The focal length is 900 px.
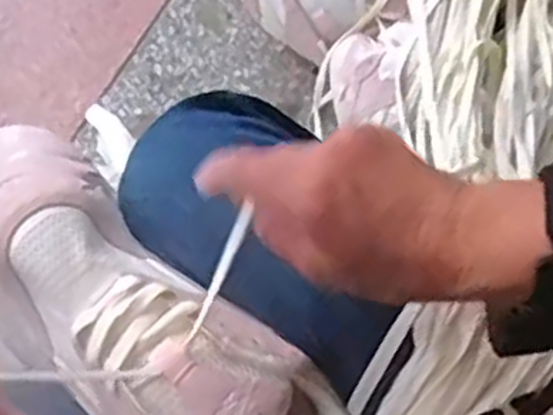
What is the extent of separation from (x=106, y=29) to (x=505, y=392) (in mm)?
725

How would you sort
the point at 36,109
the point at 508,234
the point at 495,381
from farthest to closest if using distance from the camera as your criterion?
the point at 36,109, the point at 495,381, the point at 508,234

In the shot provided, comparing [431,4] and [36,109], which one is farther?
[36,109]

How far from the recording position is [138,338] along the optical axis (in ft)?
1.521

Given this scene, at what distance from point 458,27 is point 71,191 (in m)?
0.459

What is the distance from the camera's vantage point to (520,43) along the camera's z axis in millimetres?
868

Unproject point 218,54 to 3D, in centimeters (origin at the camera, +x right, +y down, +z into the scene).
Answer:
(-6.6, -17.5, 103.6)

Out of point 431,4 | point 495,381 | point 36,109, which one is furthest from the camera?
point 36,109

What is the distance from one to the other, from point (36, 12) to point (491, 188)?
0.784m

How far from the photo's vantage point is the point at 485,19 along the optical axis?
86.5 centimetres

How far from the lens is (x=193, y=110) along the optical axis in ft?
1.839

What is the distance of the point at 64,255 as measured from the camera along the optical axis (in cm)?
47.6

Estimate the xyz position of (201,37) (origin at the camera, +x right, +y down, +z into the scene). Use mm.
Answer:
(-87, -196, 1041)

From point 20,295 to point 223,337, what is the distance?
11.7 cm

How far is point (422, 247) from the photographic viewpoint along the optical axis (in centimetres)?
37.7

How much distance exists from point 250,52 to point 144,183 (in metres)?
0.533

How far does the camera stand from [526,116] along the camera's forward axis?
0.807m

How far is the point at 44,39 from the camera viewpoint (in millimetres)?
1034

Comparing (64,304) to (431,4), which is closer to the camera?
(64,304)

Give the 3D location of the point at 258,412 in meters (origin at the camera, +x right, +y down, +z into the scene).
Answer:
(-0.009, 0.107, 0.464)

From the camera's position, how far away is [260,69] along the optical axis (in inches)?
40.46

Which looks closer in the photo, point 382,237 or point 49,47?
point 382,237

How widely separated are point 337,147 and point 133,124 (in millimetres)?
660
